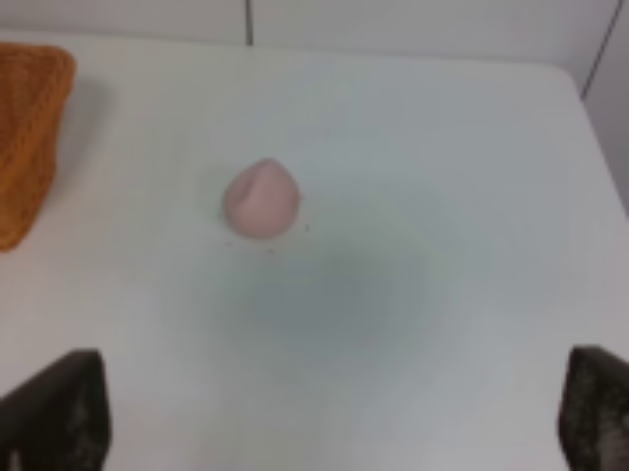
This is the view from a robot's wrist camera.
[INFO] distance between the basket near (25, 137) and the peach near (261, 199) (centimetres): 18.4
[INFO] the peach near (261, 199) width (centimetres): 6.6
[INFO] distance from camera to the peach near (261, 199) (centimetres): 47.5
